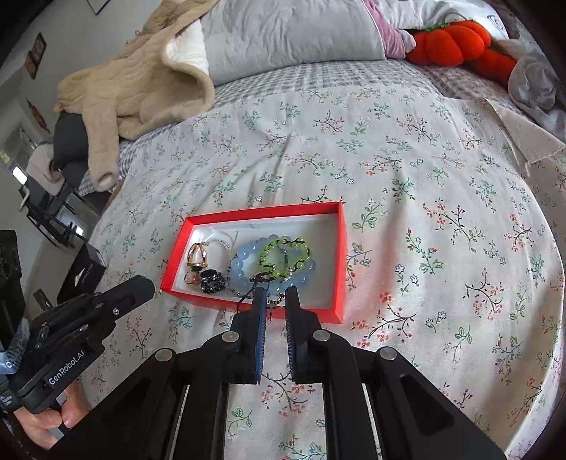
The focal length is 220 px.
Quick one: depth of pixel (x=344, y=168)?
Around 27.2 centimeters
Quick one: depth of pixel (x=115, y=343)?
Around 24.3 centimeters
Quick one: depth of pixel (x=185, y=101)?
Around 53.7 centimeters
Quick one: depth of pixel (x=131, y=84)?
Around 64.5 centimeters
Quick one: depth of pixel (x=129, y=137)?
Around 75.7 centimeters
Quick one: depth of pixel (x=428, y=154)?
Around 25.3 centimeters
